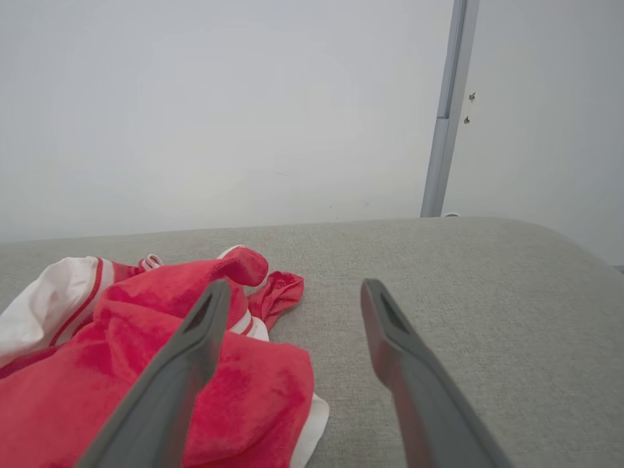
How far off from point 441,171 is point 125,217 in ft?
1.919

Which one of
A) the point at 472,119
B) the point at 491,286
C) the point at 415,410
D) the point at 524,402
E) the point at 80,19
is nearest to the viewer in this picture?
the point at 415,410

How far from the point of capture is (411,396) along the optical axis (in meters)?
0.070

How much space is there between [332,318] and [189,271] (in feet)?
0.399

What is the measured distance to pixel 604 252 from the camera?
0.744 metres

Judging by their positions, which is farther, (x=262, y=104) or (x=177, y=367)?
(x=262, y=104)

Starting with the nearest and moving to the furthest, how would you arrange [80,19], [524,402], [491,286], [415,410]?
[415,410] → [524,402] → [491,286] → [80,19]

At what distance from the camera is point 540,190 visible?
0.658 meters

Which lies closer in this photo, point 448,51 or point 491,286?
point 491,286

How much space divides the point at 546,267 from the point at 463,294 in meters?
0.109

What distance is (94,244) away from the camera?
1.264 feet

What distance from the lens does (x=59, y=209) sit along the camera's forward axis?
532 mm

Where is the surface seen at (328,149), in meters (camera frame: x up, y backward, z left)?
(0.141, -0.537, -0.026)

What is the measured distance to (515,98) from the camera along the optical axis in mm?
567

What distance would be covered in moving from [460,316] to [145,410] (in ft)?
0.826

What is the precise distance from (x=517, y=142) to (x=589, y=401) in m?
0.530

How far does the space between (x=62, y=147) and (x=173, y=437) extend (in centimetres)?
59.4

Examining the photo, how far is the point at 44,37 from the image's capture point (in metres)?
0.408

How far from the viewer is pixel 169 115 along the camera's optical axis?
481mm

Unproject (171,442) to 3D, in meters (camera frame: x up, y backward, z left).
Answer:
(-0.042, -0.061, 0.028)

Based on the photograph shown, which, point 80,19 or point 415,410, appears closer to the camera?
point 415,410

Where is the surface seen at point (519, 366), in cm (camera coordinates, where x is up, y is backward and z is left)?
(-8.8, -22.0, -13.7)

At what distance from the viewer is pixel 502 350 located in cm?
23.1
